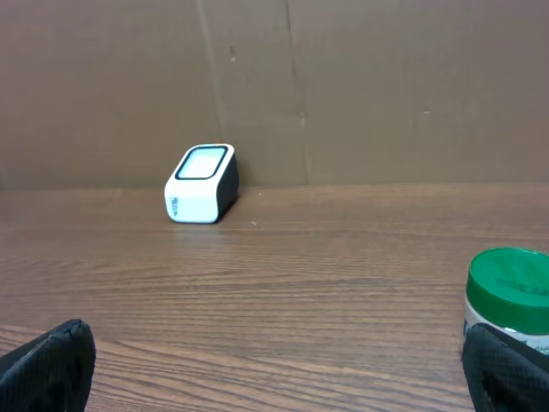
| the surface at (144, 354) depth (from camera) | 14in |
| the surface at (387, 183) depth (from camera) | 24in |
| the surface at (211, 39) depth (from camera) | 24in |
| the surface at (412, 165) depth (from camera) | 23in |
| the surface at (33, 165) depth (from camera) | 34in |
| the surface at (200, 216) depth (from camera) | 23in |
